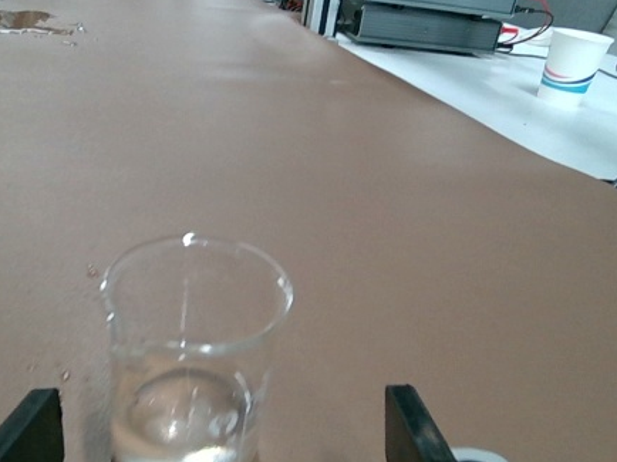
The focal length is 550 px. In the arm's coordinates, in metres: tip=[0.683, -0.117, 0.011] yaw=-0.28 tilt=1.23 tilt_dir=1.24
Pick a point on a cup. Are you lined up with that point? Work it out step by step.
Cup: at (195, 368)
Spot straight below the gripper: (225, 397)
Gap right in the image ≈ -0.010 m
Gap up in the image ≈ 0.007 m
Image right, in the arm's axes = (cos(yaw), sin(yaw)) = (cos(-0.28), sin(-0.28)) = (0.961, -0.276)
Image up, in the arm's axes = (-sin(yaw), cos(yaw)) = (0.276, 0.961)
Move = gap right * image right + gap up * image up = -0.010 * (0.961, -0.276) + 0.007 * (0.276, 0.961) = (-0.008, 0.009) m
New position = tip + move = (0.683, -0.117) + (-0.008, 0.009) = (0.675, -0.108) m
Length of the move = sqrt((-0.008)^2 + 0.009^2) = 0.012 m
Lined up (within 0.02 m)? 0.012 < 0.02, so yes
